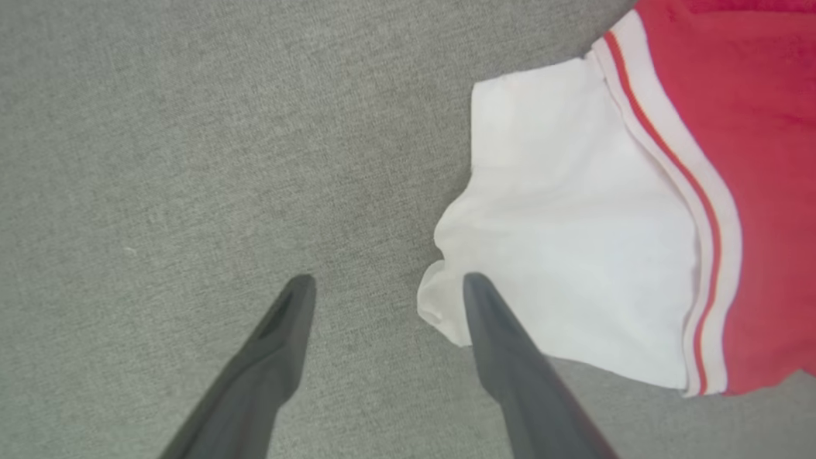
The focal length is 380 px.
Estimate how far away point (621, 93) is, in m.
0.15
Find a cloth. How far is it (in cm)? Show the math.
Position in the image: (566, 222)
Endpoints: (465, 188), (694, 234)
Size in pixels = √((694 - 465)² + (234 - 188)²) = 234 px
Physical size ≈ 9.9 cm
Distance = focal length × physical size / size in pixels = 380 × 9.9 / 234 = 16.1 cm
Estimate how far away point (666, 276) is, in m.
0.16
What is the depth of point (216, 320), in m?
0.17
